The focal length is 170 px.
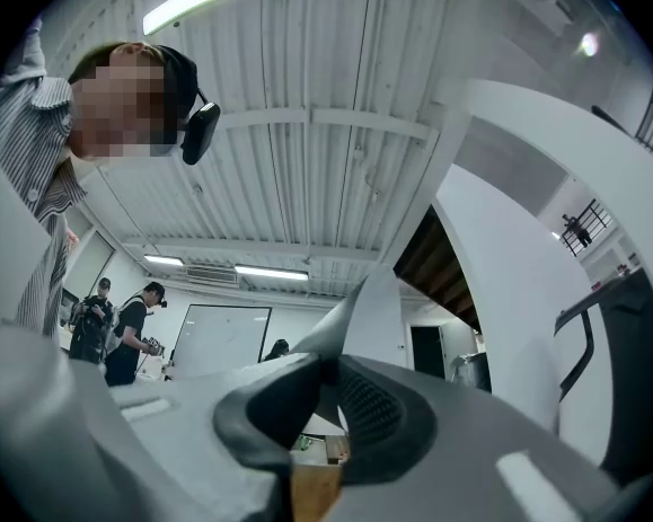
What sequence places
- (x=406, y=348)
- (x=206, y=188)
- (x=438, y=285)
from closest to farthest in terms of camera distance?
(x=206, y=188)
(x=438, y=285)
(x=406, y=348)

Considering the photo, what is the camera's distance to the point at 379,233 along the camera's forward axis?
234.2cm

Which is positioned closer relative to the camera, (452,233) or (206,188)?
(452,233)

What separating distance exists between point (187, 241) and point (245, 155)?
6.963 ft

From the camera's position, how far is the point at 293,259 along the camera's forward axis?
299.6cm

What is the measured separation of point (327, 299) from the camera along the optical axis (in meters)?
3.786

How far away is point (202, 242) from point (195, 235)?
0.700 ft

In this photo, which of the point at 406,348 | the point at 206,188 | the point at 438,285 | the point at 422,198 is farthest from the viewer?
the point at 406,348

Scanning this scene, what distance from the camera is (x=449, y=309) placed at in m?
2.299

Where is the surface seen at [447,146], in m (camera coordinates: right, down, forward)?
(0.981, -0.963, 1.083)

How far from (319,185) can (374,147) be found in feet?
2.309

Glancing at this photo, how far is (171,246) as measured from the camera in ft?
8.505

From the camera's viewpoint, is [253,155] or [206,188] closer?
[253,155]

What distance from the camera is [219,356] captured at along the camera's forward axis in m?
1.289

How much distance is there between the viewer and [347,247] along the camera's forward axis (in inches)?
102.75

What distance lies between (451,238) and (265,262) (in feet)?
9.554

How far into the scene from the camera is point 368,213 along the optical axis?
2.081 m

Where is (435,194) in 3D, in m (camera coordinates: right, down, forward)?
(1.070, -0.668, 1.456)

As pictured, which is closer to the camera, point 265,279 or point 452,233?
point 452,233

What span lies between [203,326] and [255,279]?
2.209m

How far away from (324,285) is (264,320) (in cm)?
223.9

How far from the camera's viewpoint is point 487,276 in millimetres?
853

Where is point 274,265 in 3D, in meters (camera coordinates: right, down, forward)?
(-0.997, 0.082, 3.201)
